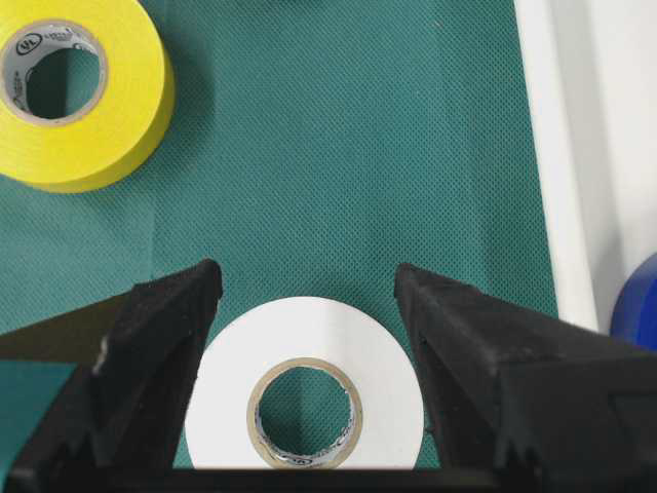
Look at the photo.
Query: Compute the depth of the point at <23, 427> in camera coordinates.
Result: about 7.7 cm
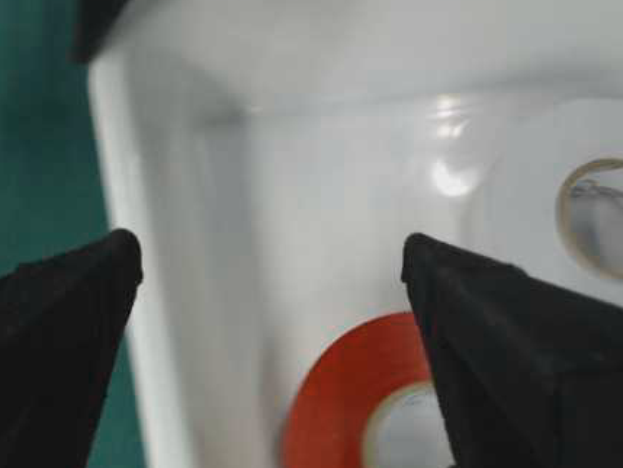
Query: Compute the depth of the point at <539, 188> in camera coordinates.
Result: about 26.6 cm
